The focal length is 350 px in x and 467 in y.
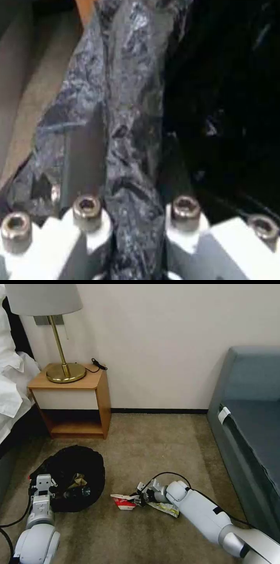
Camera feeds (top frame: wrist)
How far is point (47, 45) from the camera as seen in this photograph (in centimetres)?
90.3

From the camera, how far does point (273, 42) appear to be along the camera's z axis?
0.206m

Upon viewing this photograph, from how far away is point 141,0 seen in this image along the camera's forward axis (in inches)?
4.48

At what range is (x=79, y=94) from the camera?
0.407 ft

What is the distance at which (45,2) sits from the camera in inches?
39.23

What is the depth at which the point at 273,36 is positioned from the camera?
8.05 inches

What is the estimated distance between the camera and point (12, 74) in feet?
2.337

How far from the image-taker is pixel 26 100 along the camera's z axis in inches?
30.35

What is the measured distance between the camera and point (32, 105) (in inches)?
29.70
